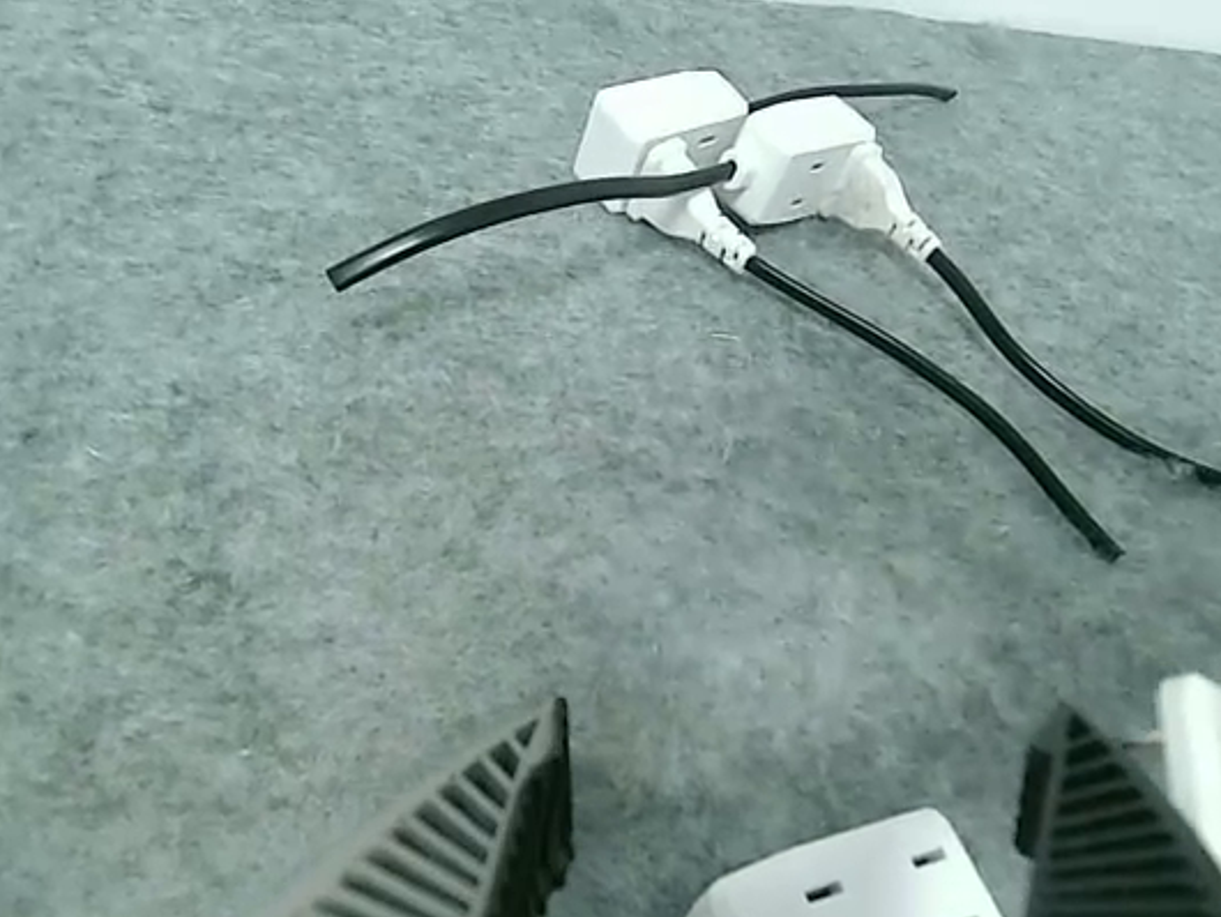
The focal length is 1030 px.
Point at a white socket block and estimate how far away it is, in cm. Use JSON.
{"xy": [795, 146], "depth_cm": 29.7}
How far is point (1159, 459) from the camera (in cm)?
29.9
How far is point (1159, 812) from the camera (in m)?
0.10
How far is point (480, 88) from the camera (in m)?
0.33
